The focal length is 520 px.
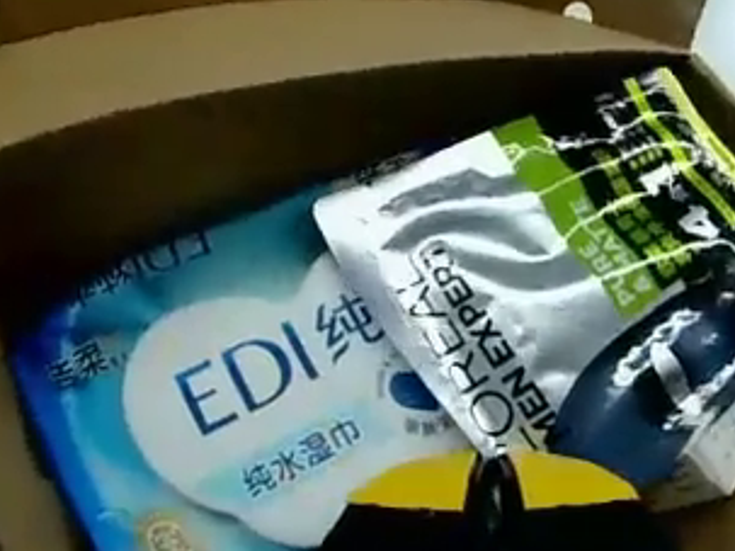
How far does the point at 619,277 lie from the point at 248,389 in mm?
108

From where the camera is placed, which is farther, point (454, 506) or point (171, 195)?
point (171, 195)

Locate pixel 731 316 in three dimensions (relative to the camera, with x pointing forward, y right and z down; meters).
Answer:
(0.133, 0.114, 0.016)

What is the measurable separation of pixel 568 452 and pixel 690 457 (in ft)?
0.125

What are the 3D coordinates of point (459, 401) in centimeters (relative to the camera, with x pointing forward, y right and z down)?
(12.5, 2.2, 3.2)

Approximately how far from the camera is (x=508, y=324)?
129 millimetres

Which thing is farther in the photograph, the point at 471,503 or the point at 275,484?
the point at 275,484

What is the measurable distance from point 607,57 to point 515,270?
0.096 m

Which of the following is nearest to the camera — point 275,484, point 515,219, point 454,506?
point 454,506

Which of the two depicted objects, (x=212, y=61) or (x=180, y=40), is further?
(x=180, y=40)

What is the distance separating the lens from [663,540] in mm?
66

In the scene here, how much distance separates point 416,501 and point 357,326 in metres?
0.055

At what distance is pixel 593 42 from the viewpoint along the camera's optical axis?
169 mm

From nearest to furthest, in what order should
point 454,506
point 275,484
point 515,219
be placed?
1. point 454,506
2. point 275,484
3. point 515,219

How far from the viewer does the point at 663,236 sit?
14.4 cm

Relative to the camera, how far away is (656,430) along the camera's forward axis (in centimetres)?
12.0

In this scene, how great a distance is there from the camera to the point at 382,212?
0.141 m

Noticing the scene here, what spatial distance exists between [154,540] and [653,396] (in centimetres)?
13.7

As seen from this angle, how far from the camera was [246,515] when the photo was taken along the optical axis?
4.54 inches

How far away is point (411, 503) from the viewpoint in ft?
0.301

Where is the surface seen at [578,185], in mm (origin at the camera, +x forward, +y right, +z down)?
(150, 66, -28)

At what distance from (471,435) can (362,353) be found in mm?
35

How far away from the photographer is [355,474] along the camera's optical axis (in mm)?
124
